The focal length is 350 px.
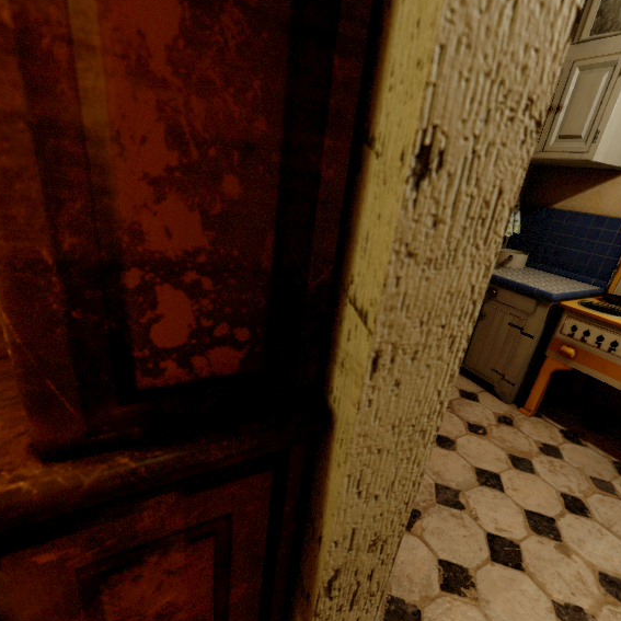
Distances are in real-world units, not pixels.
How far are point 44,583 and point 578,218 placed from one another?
3244mm

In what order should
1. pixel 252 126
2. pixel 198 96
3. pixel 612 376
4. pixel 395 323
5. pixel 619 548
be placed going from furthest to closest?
pixel 612 376
pixel 619 548
pixel 395 323
pixel 252 126
pixel 198 96

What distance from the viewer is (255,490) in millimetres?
617

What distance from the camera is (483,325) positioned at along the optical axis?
8.33 feet

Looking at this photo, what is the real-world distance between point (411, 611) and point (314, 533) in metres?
0.80

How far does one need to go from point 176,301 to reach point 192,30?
277 millimetres

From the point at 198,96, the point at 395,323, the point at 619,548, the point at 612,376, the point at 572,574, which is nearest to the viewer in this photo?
the point at 198,96

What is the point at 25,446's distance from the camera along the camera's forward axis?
17.7 inches

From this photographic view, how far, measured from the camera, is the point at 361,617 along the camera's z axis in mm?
876

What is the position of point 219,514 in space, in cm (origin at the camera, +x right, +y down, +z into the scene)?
(-16, 36, 60)

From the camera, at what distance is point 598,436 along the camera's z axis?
2220 millimetres

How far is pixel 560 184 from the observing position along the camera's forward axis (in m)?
2.67

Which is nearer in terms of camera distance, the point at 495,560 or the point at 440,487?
the point at 495,560

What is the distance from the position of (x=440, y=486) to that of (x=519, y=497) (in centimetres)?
38

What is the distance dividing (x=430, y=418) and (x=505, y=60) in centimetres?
55

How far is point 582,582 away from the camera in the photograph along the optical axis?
4.38ft

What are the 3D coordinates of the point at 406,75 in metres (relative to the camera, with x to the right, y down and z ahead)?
(0.11, -0.26, 0.41)

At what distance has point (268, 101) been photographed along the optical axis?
1.32ft

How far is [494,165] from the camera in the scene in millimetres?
483

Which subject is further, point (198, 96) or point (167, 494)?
point (167, 494)

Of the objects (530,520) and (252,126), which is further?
(530,520)

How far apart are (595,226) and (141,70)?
3.01 m

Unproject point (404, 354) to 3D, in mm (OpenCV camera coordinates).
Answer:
(145, 69, 544)
